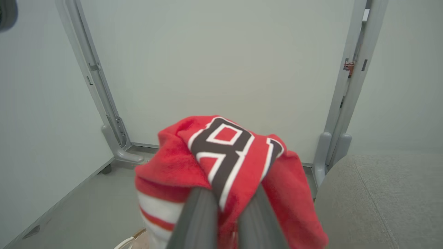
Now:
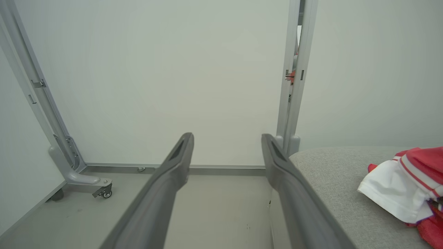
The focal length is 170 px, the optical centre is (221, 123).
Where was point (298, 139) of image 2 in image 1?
[349, 138]
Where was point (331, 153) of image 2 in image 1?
[399, 158]
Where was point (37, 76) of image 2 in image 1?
[94, 60]
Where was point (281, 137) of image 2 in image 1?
[329, 134]
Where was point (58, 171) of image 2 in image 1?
[108, 147]
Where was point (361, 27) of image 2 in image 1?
[442, 13]
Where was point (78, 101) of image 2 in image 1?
[127, 84]
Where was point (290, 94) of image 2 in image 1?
[346, 87]
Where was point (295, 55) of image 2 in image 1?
[359, 42]
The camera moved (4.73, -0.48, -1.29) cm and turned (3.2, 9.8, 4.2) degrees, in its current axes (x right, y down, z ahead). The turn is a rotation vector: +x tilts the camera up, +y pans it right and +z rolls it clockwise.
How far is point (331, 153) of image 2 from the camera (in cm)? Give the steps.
Same point in image 1: (399, 158)
Lens distortion: too large to triangulate
Depth ≈ 40.2 cm
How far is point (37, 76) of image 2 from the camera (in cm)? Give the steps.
Same point in image 1: (94, 60)
Lens distortion: too large to triangulate
Depth ≈ 64.3 cm
